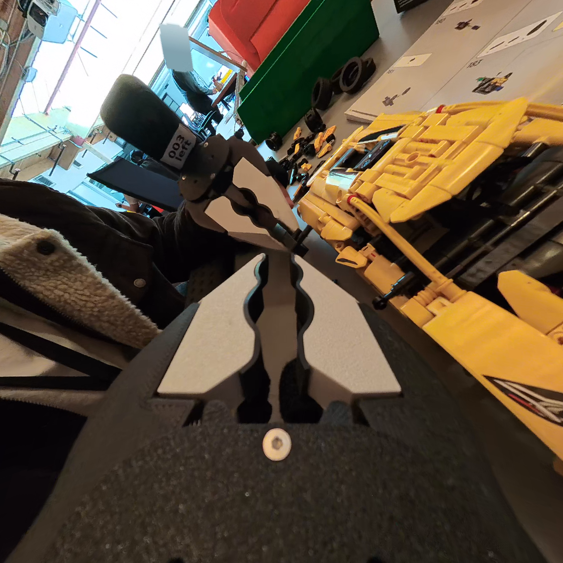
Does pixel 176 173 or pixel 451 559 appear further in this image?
pixel 176 173

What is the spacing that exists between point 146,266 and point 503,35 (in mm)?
463

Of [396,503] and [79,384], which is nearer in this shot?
[396,503]

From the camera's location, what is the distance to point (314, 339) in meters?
0.079

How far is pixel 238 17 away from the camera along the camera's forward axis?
0.758 metres

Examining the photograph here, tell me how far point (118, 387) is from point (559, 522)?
0.155 meters

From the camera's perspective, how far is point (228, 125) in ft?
4.136

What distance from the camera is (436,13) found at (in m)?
0.322

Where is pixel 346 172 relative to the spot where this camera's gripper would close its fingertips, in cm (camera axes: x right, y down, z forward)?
(4.7, -6.3, 1.7)

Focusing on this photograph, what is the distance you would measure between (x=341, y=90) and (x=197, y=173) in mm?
339

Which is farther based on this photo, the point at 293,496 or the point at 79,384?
the point at 79,384

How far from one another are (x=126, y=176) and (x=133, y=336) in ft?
3.588

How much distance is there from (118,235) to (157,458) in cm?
38.0

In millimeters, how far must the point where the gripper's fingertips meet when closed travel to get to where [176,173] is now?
188

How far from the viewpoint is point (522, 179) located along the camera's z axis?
4.23 inches

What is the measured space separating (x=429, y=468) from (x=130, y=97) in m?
0.257

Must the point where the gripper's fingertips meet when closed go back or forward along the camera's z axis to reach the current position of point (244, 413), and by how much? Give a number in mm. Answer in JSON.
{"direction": "forward", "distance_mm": 49}

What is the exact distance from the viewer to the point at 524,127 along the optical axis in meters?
0.120

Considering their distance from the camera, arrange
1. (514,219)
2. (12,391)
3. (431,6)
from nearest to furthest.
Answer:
(514,219)
(12,391)
(431,6)

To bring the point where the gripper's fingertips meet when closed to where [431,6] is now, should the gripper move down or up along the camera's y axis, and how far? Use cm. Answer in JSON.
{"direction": "up", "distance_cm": 38.2}

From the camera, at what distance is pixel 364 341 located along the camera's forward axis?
0.257 feet

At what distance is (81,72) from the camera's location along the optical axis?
4565mm

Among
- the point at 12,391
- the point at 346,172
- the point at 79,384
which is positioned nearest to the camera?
the point at 346,172

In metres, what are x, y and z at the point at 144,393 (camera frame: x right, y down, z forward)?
(-0.037, 0.030, 0.063)

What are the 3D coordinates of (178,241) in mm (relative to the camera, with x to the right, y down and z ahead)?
(-176, -69, 401)

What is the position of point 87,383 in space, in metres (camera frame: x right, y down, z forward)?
(-0.195, 0.102, 0.238)

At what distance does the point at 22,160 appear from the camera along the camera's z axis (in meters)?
4.595
